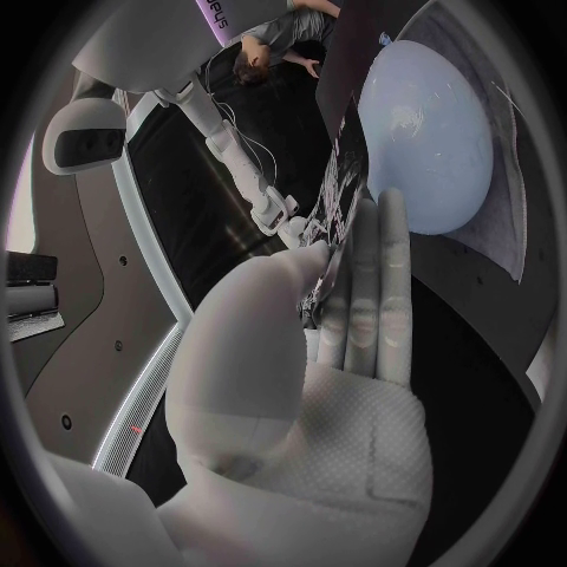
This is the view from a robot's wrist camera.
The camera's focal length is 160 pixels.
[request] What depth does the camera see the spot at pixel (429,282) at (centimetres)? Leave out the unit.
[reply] 30.2
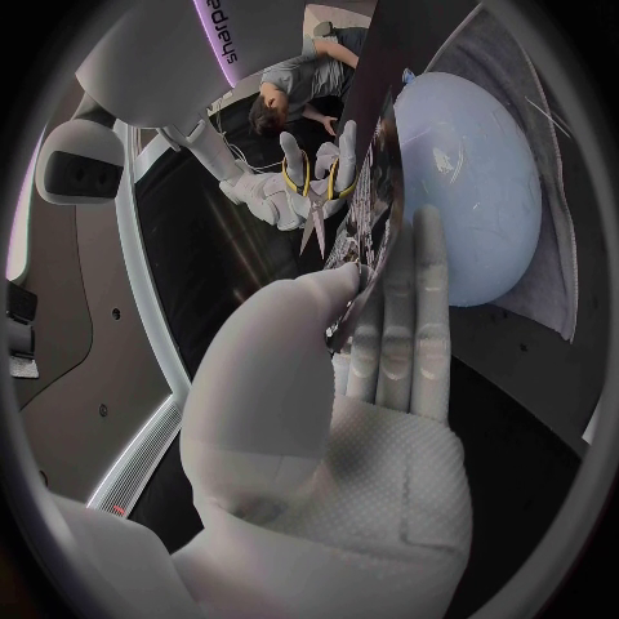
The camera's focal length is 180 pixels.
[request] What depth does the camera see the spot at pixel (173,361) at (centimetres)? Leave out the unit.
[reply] 116.3
